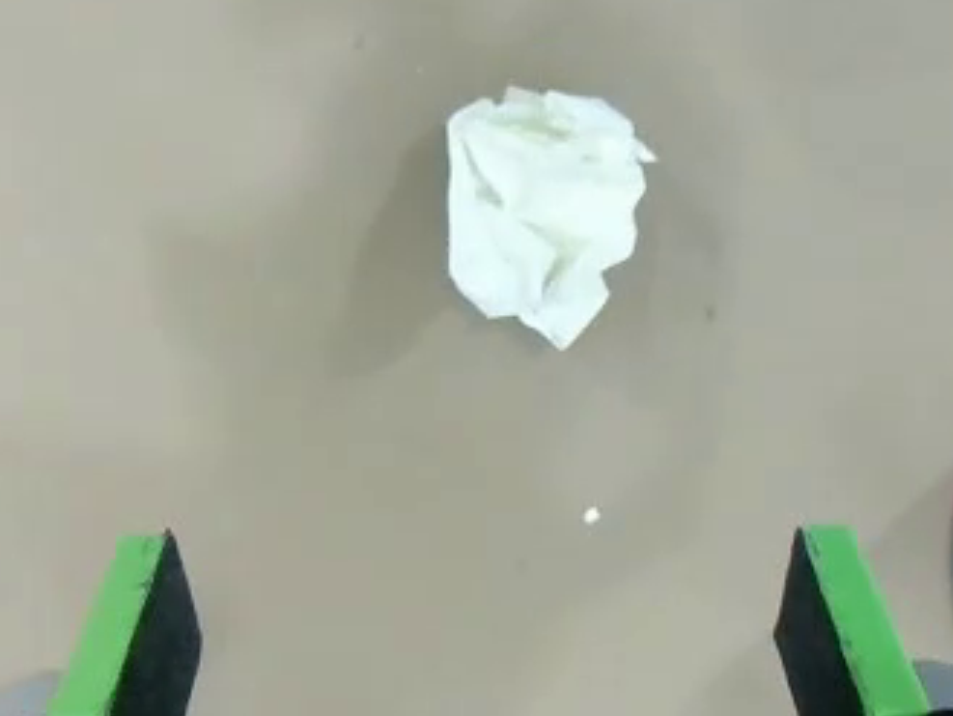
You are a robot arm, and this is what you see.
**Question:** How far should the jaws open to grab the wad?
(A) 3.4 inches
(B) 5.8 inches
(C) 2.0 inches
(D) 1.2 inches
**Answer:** (C) 2.0 inches

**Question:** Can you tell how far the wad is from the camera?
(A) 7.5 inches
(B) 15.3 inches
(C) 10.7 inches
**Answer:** (C) 10.7 inches

